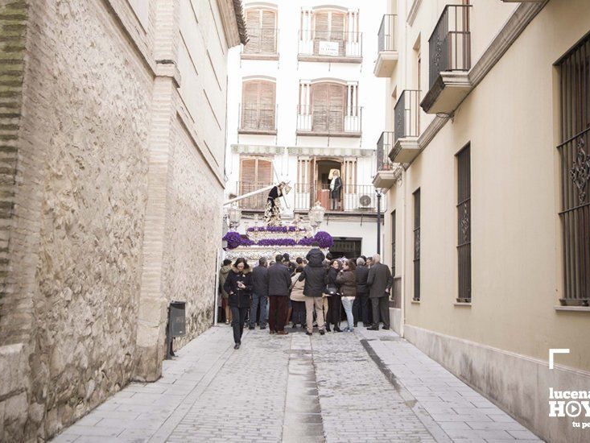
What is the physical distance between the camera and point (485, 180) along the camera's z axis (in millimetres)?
8590

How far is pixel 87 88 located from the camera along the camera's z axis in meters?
6.33

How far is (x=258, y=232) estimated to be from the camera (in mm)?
20662

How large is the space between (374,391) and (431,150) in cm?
543

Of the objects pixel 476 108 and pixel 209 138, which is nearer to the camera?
pixel 476 108

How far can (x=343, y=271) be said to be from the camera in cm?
1639

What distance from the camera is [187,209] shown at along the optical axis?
41.9 feet

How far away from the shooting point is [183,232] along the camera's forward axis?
12.4m

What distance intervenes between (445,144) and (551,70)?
15.6 feet

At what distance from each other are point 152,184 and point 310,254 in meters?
6.67

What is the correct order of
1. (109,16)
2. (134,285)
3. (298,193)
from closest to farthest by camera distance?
(109,16) < (134,285) < (298,193)

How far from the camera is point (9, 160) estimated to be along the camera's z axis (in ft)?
15.5

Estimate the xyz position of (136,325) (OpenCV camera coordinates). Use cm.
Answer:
(-204, 133, 852)

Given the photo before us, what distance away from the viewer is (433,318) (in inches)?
460

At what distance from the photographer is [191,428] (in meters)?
6.35

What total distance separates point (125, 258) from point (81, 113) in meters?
2.33

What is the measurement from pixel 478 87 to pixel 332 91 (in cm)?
2154

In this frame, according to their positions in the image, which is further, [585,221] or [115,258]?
[115,258]

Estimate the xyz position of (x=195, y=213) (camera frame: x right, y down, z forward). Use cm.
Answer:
(-209, -18, 1403)

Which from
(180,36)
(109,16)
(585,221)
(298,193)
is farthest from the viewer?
(298,193)

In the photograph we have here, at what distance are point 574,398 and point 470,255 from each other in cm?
408

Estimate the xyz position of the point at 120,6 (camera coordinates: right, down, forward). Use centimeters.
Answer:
(-190, -235, 722)
